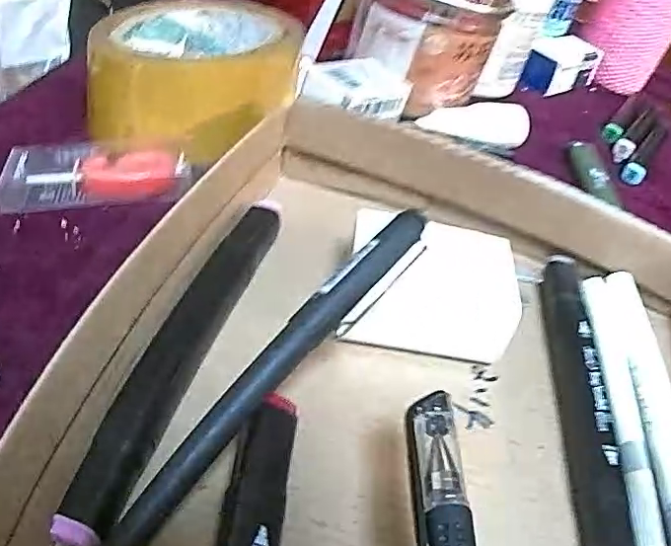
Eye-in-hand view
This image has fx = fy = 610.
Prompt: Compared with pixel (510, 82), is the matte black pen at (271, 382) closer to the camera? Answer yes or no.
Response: Yes.

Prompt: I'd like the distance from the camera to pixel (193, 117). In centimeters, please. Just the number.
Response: 27.1

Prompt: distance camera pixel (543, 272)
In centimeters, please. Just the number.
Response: 25.1

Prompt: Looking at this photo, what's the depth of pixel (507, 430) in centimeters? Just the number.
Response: 19.1

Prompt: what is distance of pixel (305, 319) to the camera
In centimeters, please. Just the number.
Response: 17.3

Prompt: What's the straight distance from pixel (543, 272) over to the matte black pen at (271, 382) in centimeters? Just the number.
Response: 13.9

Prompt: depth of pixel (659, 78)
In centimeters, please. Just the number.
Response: 62.1

